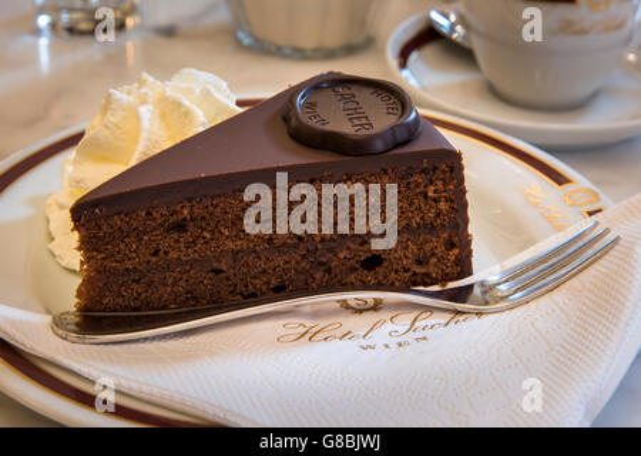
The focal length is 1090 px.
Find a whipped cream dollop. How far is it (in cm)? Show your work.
Location: (133, 140)
Edges: (47, 217), (210, 73)
Span in the image = sqrt((210 - 47)^2 + (217 - 73)^2) = 217 px
Real span ≈ 7.1 cm
Distance = focal length * real span / span in the image = 1090 * 7.1 / 217 = 35.7 cm
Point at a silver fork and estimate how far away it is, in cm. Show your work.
Location: (453, 299)
Edges: (56, 334), (616, 240)
Span in the image = sqrt((616 - 56)^2 + (334 - 240)^2) = 568 px
Real span ≈ 16.7 cm
Distance = focal length * real span / span in the image = 1090 * 16.7 / 568 = 32.0 cm
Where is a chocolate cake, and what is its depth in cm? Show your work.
Location: (268, 255)
Edges: (80, 247), (462, 167)
Span in the image = sqrt((462 - 80)^2 + (247 - 167)^2) = 390 px
Real span ≈ 12.0 cm
Distance = focal length * real span / span in the image = 1090 * 12.0 / 390 = 33.5 cm
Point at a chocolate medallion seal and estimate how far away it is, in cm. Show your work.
Location: (352, 116)
Edges: (284, 113), (419, 118)
Span in the image = sqrt((419 - 284)^2 + (118 - 113)^2) = 135 px
Real span ≈ 4.2 cm
Distance = focal length * real span / span in the image = 1090 * 4.2 / 135 = 33.9 cm
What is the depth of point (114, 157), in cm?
35.4
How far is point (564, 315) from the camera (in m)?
0.30
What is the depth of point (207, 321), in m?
0.31
